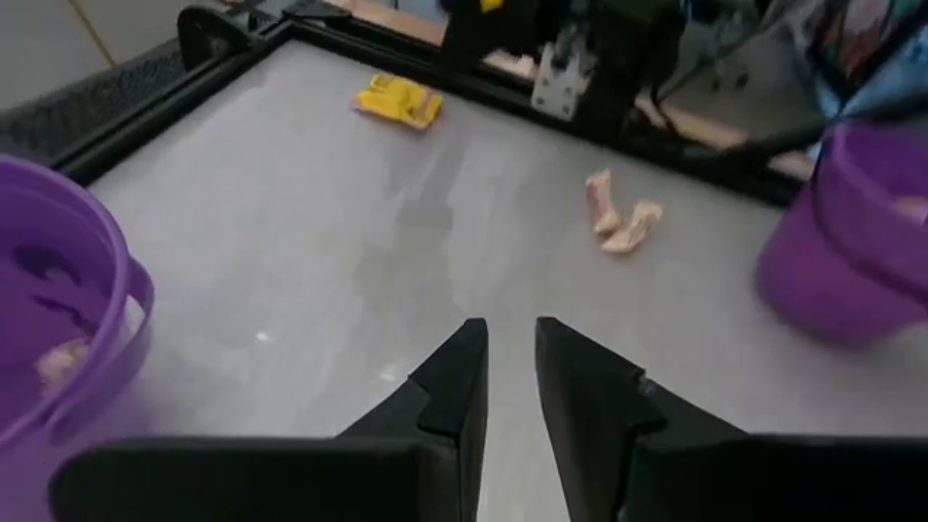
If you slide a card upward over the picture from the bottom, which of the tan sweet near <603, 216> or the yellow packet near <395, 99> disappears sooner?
the tan sweet
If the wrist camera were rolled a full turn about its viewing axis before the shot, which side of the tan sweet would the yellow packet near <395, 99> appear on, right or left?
left
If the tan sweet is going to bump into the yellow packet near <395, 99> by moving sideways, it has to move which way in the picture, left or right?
left
